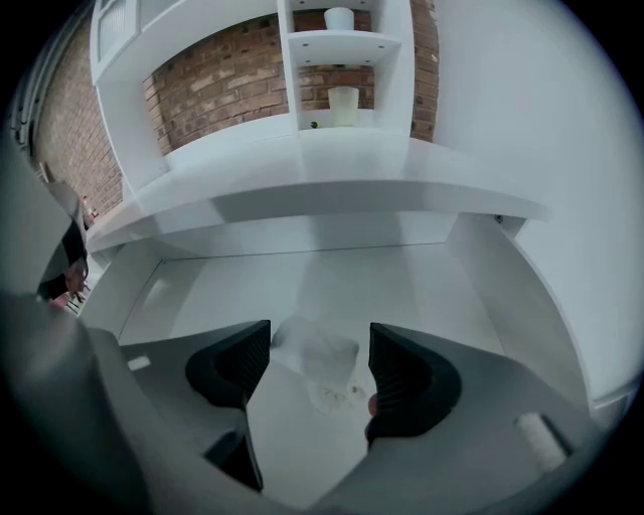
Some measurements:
- camera-nearest of the point at 367,230 and the open drawer @ 403,292: The open drawer @ 403,292
